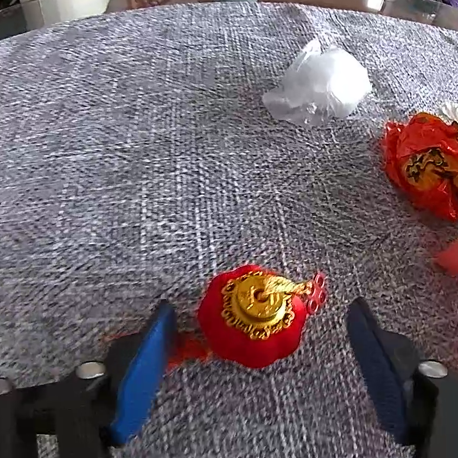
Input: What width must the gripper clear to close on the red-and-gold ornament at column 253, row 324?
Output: Best guess: 36mm.
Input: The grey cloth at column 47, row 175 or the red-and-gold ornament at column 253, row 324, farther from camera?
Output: The grey cloth is more distant.
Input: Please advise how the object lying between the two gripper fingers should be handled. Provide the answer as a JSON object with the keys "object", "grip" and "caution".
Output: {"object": "red ornament with gold-coloured decoration", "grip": "close gently around the rounded red body", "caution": "avoid pulling on the attached trimmings"}
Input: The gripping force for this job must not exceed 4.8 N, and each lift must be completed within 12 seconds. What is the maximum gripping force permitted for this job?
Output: The maximum permitted gripping force is 4.8 N.
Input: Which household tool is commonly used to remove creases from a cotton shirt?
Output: A clothes iron.
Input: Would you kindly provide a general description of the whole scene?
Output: A two-fingered gripper is positioned over a surface covered in grey woven fabric. A red ornament with gold-coloured decoration lies between the fingers, while a crumpled translucent white item rests farther away. Some red items, one of them in a shiny wrapper, are partly visible at the right edge.
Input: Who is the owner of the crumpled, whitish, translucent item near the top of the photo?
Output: The photo does not show who owns that item.
